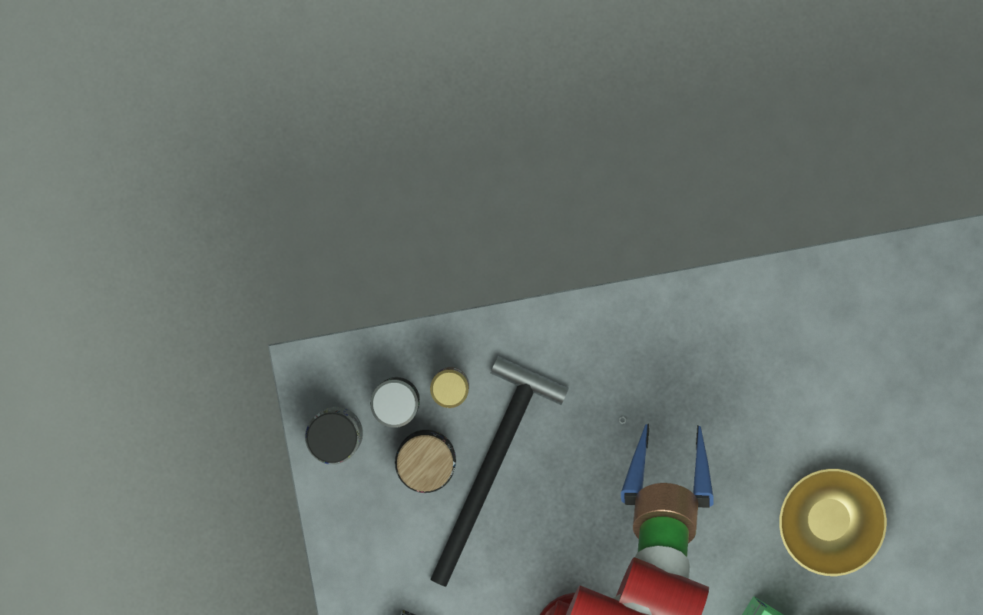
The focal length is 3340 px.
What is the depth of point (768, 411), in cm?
472.4
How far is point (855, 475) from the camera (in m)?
4.666
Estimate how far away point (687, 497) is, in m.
4.374
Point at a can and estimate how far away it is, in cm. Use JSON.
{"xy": [395, 402], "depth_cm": 460.2}
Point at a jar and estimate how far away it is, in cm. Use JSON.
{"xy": [425, 461], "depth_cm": 461.7}
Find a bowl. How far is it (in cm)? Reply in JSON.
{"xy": [832, 522], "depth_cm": 472.1}
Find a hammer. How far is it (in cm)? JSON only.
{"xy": [495, 456], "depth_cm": 469.9}
